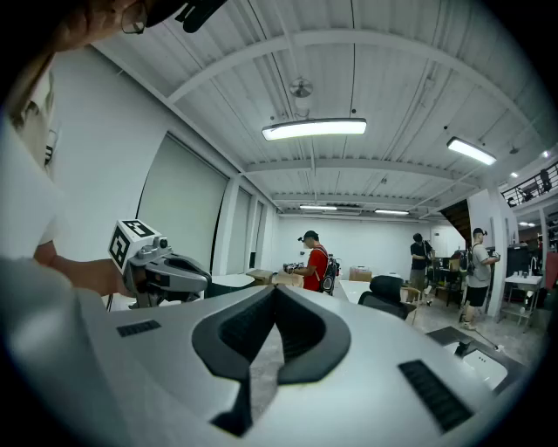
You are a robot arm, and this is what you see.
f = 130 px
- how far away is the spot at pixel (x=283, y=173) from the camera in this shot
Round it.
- 3.0 m
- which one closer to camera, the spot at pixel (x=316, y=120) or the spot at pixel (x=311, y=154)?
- the spot at pixel (x=316, y=120)
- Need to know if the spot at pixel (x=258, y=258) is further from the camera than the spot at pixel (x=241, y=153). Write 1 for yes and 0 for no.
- 1
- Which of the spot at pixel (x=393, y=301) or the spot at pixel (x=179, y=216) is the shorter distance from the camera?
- the spot at pixel (x=393, y=301)
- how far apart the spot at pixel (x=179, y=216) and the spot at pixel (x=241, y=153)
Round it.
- 1.6 m
